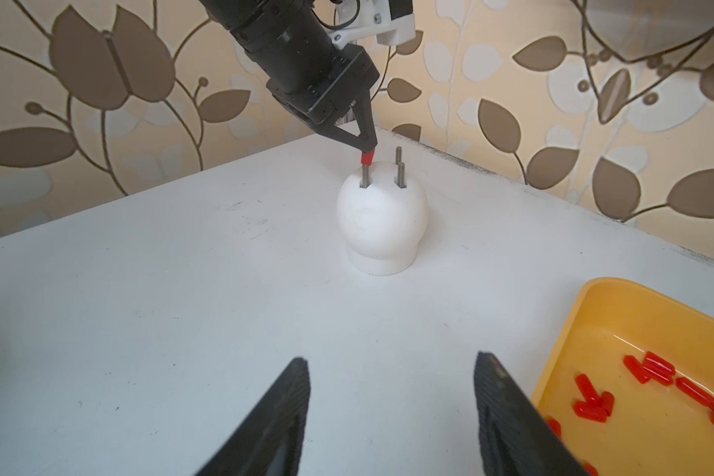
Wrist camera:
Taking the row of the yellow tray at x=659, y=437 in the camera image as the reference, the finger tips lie above it.
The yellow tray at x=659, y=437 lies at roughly 24.6cm from the camera.
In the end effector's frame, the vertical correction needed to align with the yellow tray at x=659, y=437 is 18.3cm down.
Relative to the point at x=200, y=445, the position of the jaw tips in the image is higher.
